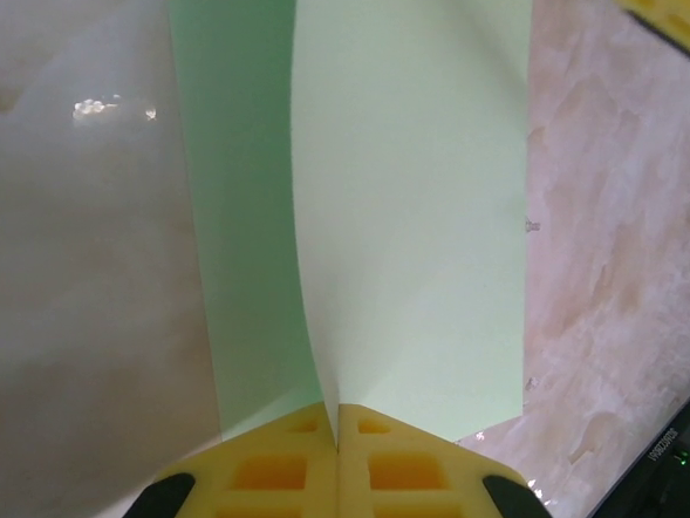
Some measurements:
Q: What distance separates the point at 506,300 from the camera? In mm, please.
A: The point at 506,300 sits about 153 millimeters away.
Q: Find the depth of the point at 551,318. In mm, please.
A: 180 millimeters from the camera.
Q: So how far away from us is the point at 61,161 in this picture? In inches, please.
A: 2.6 inches.
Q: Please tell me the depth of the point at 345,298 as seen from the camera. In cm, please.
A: It's roughly 10.6 centimeters from the lens.
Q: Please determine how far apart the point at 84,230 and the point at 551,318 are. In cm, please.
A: Close to 16.5 centimeters.
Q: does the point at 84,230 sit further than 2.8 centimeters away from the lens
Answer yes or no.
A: Yes.
